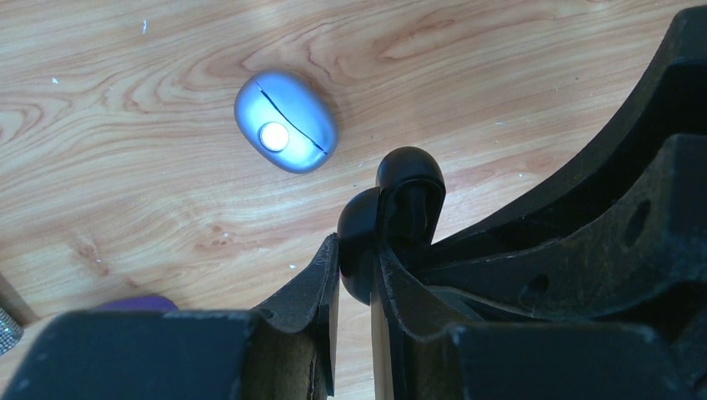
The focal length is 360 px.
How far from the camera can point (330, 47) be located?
0.215 metres

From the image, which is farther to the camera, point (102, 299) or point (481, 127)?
point (102, 299)

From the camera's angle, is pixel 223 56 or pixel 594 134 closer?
pixel 223 56

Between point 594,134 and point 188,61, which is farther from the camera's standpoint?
point 594,134

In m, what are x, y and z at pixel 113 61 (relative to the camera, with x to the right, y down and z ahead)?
(-0.145, -0.084, 0.210)

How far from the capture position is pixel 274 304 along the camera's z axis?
0.265ft

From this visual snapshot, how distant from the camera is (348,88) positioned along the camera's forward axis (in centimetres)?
22.3

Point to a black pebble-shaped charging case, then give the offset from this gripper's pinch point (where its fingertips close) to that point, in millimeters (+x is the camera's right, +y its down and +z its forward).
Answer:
[360, 238], offset (2, -6, -31)

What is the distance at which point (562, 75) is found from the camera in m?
0.228

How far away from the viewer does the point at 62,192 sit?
9.19 inches

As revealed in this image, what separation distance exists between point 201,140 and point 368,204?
15.5 cm

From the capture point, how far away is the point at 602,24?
0.220m

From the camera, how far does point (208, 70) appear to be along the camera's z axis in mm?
215

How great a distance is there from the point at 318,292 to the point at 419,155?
0.067m

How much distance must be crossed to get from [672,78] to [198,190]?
0.786ft

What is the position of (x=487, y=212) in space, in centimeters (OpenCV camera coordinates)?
(9.1, 0.6, 25.6)

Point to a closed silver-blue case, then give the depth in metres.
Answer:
(286, 122), 0.201 metres

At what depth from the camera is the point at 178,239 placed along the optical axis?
24.9cm

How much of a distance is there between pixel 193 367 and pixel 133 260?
266 mm
